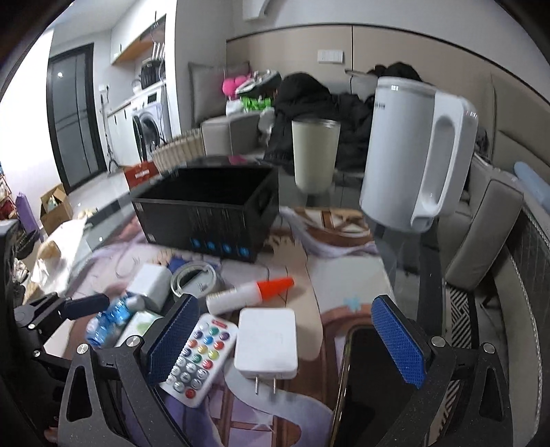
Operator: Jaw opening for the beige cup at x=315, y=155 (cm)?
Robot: 7.3
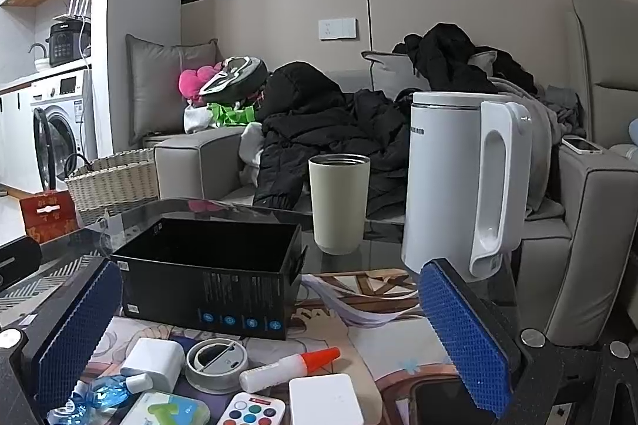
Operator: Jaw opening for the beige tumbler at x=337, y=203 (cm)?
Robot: 7.4
